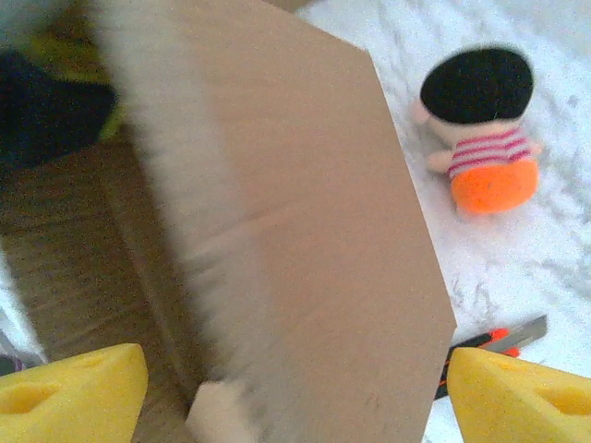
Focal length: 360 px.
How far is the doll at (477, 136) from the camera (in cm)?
37.1
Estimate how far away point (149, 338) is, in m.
0.207
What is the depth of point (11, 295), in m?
0.160
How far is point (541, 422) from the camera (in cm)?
6.1
